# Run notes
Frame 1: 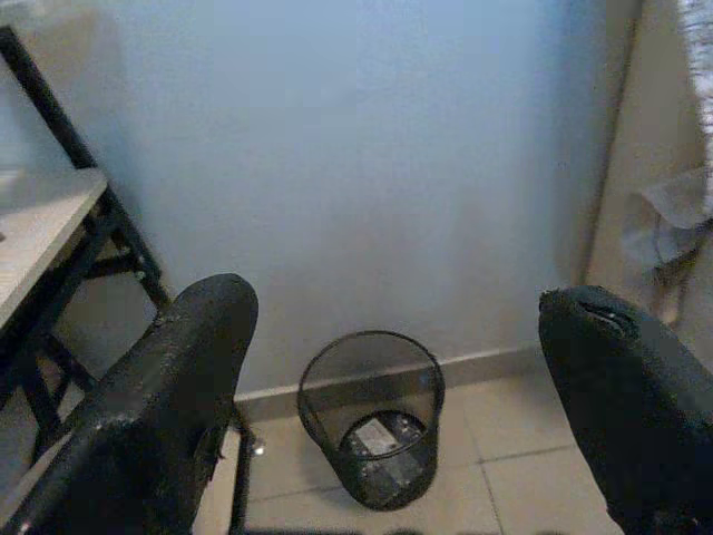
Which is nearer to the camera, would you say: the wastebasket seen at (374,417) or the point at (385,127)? The point at (385,127)
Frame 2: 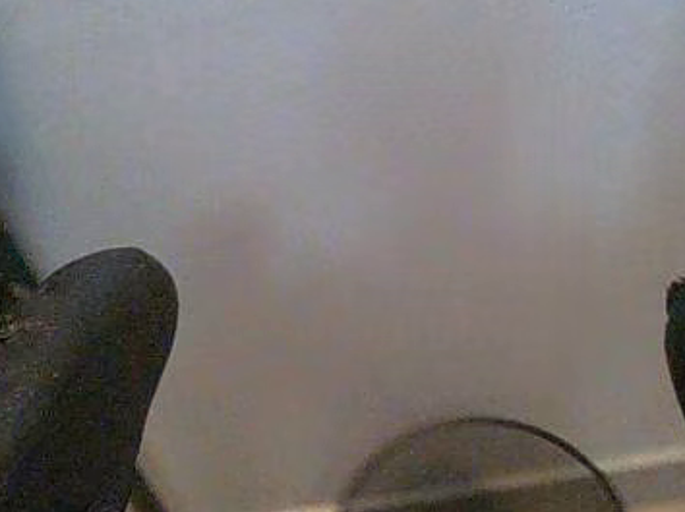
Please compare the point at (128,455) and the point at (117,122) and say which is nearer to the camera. The point at (128,455)
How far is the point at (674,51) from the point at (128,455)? 20.3 inches
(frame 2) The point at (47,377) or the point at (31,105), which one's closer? The point at (47,377)
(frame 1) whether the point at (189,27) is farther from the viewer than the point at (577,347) Yes
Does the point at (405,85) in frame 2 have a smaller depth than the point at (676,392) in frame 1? No
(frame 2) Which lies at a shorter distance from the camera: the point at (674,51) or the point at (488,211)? The point at (674,51)
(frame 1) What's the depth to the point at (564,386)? 3.6 inches
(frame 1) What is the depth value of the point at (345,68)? 22.8 inches
